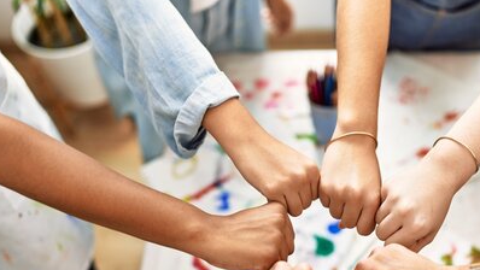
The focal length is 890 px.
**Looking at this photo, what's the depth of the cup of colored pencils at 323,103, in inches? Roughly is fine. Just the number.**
78

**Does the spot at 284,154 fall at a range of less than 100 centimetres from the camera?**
No.

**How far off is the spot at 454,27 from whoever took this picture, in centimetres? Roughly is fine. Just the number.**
223

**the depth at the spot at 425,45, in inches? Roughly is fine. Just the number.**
89

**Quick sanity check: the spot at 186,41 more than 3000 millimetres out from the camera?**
No.

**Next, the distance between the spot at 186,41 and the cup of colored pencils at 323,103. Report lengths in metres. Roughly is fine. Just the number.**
0.38

